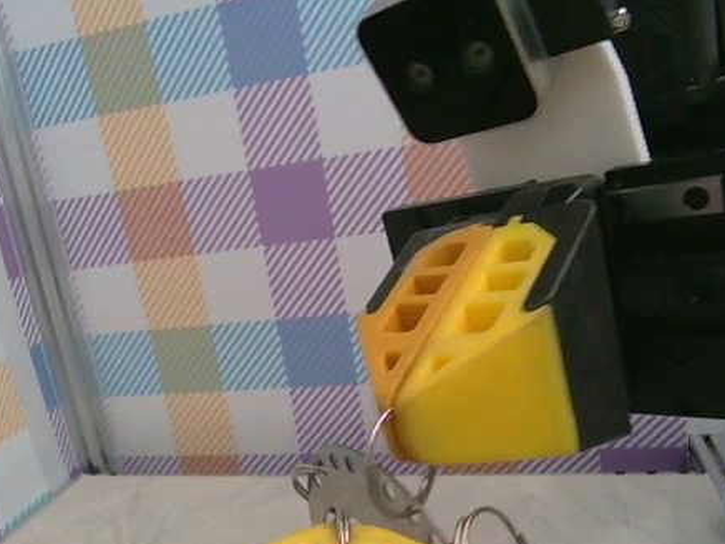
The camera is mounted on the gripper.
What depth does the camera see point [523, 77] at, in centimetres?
16.6 centimetres
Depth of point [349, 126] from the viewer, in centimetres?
70.8 centimetres
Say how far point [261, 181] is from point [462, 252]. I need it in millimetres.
605 millimetres
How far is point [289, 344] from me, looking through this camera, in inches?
30.7 inches
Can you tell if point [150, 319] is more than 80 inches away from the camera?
No
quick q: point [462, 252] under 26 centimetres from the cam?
Yes
